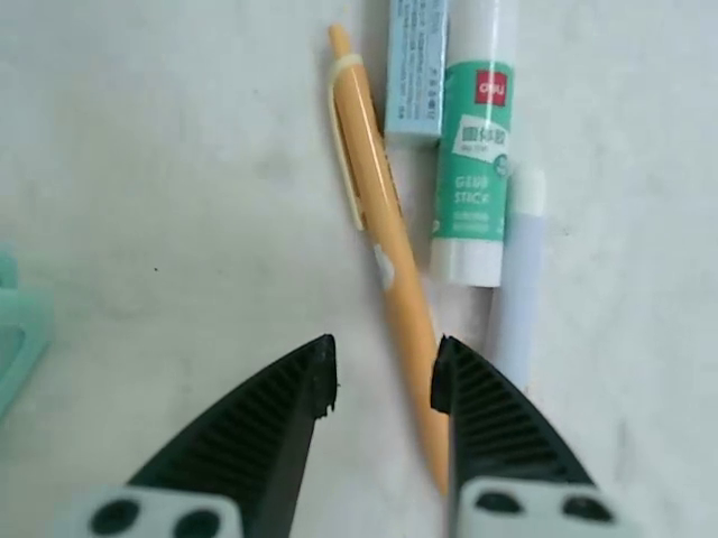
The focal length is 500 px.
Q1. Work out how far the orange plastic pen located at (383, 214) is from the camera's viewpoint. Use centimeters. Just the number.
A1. 14.2

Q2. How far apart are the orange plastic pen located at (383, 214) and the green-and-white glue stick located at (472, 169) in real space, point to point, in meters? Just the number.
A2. 0.027

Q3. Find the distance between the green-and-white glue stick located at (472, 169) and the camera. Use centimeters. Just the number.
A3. 13.2

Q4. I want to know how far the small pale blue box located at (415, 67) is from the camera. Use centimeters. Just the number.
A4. 13.4

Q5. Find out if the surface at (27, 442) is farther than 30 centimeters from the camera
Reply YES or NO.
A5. NO

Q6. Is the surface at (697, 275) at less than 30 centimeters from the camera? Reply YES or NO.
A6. YES

